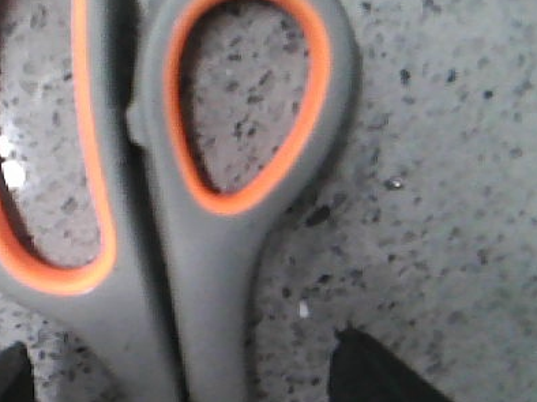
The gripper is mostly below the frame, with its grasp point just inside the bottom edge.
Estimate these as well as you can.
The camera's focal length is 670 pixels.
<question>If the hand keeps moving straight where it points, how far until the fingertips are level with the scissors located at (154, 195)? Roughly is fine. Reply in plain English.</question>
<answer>Moving straight along its axis, the tool tip reaches the level of the scissors located at (154, 195) after 1 inch.</answer>
